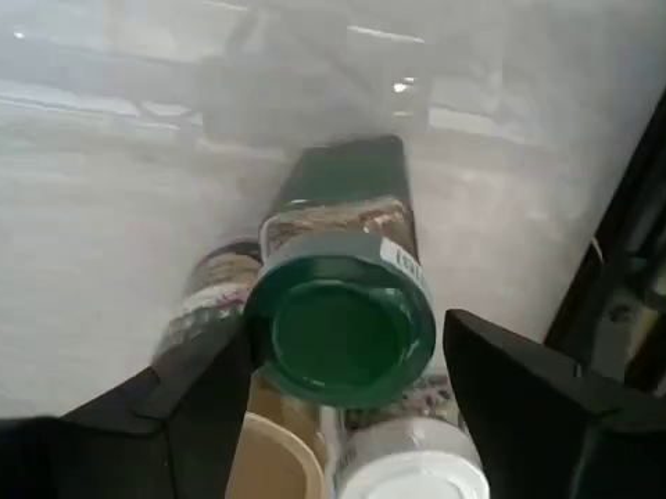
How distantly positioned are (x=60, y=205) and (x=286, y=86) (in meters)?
0.11

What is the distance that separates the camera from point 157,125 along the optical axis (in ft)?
0.60

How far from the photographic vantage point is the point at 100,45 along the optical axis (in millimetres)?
166

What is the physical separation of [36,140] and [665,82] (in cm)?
26.2

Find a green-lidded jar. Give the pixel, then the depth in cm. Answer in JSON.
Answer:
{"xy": [342, 326], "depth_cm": 9.5}

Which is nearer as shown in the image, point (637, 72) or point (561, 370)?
point (561, 370)

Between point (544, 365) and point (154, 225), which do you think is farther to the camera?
point (154, 225)

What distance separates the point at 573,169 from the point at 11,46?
238 millimetres

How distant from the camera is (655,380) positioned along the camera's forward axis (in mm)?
244

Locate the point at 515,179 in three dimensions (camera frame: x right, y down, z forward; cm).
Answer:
(8.2, -3.2, 20.6)

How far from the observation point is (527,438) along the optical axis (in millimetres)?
74

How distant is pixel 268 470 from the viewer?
0.12 m

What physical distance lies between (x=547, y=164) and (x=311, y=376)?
0.525 feet

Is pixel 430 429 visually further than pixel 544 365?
Yes

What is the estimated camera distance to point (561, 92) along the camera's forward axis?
0.19 m

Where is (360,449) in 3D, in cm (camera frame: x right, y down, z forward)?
(0.8, 6.1, 13.8)

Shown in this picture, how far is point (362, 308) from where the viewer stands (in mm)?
93

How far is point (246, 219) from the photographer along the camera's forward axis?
0.666 feet
